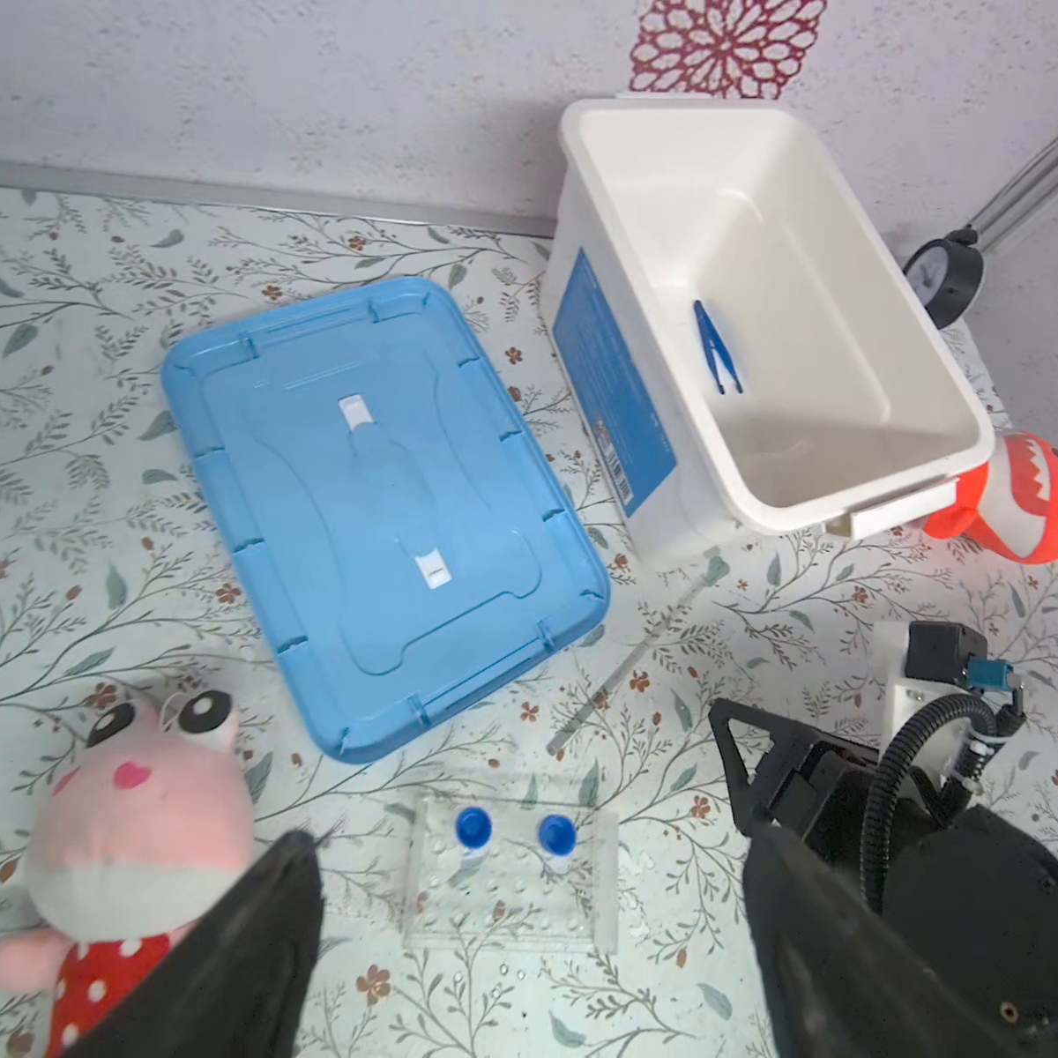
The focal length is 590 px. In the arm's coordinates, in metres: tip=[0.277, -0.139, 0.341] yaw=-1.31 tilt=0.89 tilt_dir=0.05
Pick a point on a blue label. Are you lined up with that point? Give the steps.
Blue label: at (611, 383)
Spot straight below the gripper: (407, 812)
Error right in the picture: about 0.128 m
Error up in the picture: about 0.285 m
Picture right, in the arm's axes = (cos(yaw), sin(yaw)) = (cos(-1.31), sin(-1.31)) = (0.258, -0.966)
Picture up, in the arm's axes = (-sin(yaw), cos(yaw)) = (0.966, 0.258)
Move = error right * picture right + error up * picture up = 0.128 * (0.258, -0.966) + 0.285 * (0.966, 0.258) = (0.308, -0.050) m
Goal = tip + move = (0.277, -0.139) + (0.308, -0.050) = (0.585, -0.189) m
Length of the move = sqrt(0.308^2 + (-0.050)^2) = 0.312 m
Lined up (within 0.02 m)? 0.312 >= 0.02, so no
